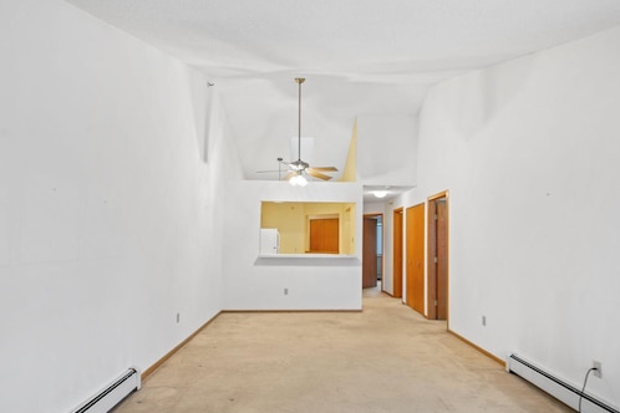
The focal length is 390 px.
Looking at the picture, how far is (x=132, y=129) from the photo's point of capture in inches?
121

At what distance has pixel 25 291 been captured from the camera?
1964 mm

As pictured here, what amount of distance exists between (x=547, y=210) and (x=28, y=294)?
3.68 m

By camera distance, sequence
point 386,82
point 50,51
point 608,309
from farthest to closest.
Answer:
1. point 386,82
2. point 608,309
3. point 50,51

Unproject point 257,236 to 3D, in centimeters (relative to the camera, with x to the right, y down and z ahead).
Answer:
(-88, 51, 647)

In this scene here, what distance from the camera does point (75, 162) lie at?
2365 mm

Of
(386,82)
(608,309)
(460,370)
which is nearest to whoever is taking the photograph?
(608,309)

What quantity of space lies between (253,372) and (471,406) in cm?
182

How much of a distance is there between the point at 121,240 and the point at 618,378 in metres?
3.54

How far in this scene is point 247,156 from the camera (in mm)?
7853

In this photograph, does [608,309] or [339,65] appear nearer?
[608,309]

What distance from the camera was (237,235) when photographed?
6.46 metres

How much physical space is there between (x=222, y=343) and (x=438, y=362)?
93.1 inches

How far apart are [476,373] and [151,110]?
3750mm

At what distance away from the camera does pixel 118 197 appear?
2896 millimetres

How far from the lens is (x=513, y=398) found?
10.0 feet

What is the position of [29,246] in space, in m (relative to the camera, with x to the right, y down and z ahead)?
(-1.46, 0.21, 1.99)

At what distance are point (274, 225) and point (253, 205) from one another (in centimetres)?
347

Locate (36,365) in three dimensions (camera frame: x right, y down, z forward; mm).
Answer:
(-1459, 847, 2034)

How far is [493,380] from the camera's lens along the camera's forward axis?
3.46 meters

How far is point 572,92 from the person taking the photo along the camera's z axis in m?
3.10

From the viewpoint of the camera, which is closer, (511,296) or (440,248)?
(511,296)
